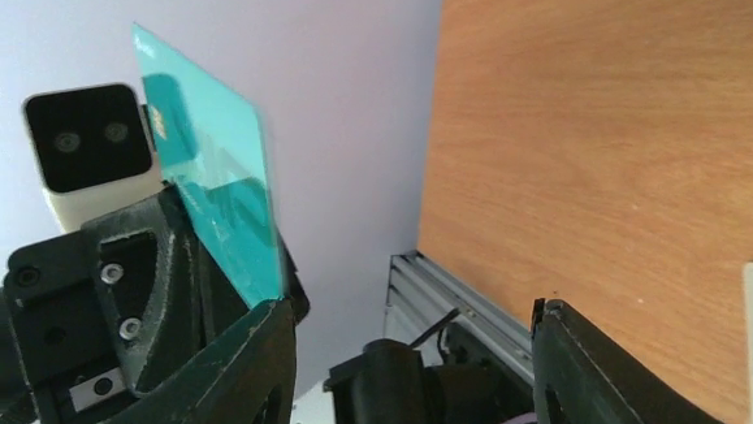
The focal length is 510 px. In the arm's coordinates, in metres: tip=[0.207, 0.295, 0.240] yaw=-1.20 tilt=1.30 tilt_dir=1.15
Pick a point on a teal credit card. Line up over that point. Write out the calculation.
Teal credit card: at (207, 129)
Spot straight below the gripper: right of the image
Error right in the image ≈ -0.016 m
Error up in the image ≈ 0.039 m
Image right, in the arm's axes = (cos(yaw), sin(yaw)) = (cos(-1.20), sin(-1.20)) = (0.362, -0.932)
Image up, in the arm's axes = (-sin(yaw), cos(yaw)) = (0.932, 0.362)
Move = error right * image right + error up * image up = -0.016 * (0.362, -0.932) + 0.039 * (0.932, 0.362) = (0.031, 0.029) m
New position = tip + move = (0.207, 0.295) + (0.031, 0.029) = (0.238, 0.324) m
Length of the move = sqrt(0.031^2 + 0.029^2) = 0.042 m
Lined up before moving (within 0.02 m)? 0.042 >= 0.02, so no
